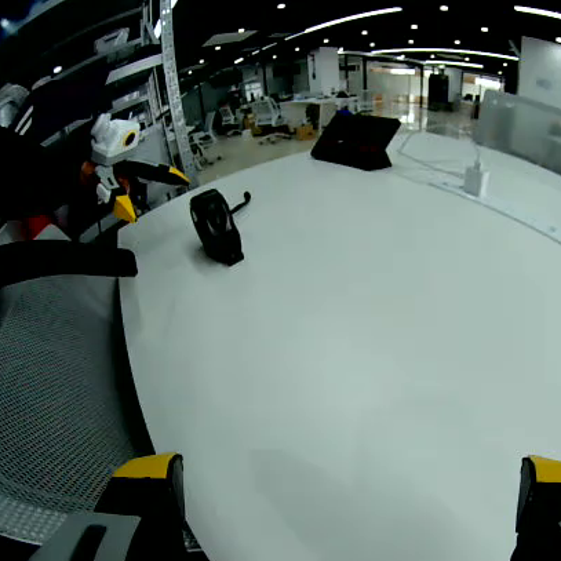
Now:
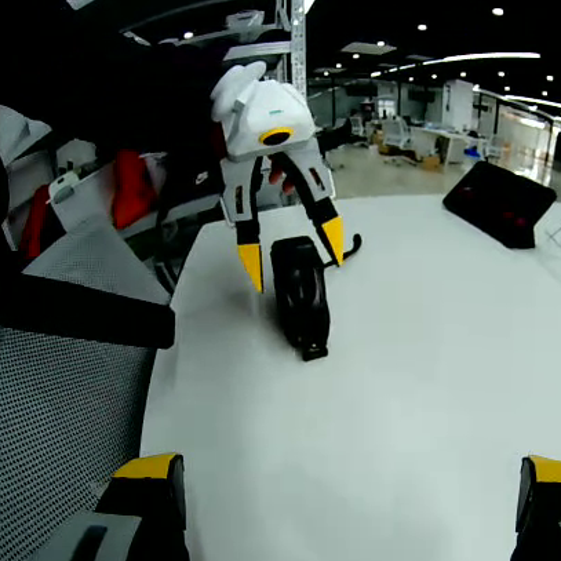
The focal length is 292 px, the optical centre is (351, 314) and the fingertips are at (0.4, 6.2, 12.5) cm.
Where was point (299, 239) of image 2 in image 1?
[208, 191]
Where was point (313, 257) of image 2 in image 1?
[220, 198]
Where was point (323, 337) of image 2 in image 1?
[238, 248]
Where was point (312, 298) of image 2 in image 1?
[225, 223]
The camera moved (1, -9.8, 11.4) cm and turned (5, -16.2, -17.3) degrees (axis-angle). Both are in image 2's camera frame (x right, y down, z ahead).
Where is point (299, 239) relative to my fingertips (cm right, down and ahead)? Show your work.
In image 1: (208, 191)
Lens distortion: too large to triangulate
Estimated depth ≈ 27.6 cm
Right of the camera ≈ -5.1 cm
Down from the camera ≈ -7.4 cm
Offset = (right, down, depth) - fingertips = (-5.1, -7.4, 27.6) - (0.4, 6.2, 12.5) = (-5.5, -13.6, 15.1) cm
If I closed now, would that point be between the fingertips? no
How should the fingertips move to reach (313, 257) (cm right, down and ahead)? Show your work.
In image 1: (220, 198)
Lens distortion: too large to triangulate
Estimated depth ≈ 26.5 cm
Right of the camera = (x - centre x) * depth / focal length = (313 - 351) * 26.5 / 292 = -3.4 cm
Down from the camera = (y - centre y) * depth / focal length = (257 - 314) * 26.5 / 292 = -5.2 cm
Offset = (right, down, depth) - fingertips = (-3.4, -5.2, 26.5) - (0.4, 6.2, 12.5) = (-3.8, -11.4, 14.0) cm
If I closed now, would that point be between the fingertips? no
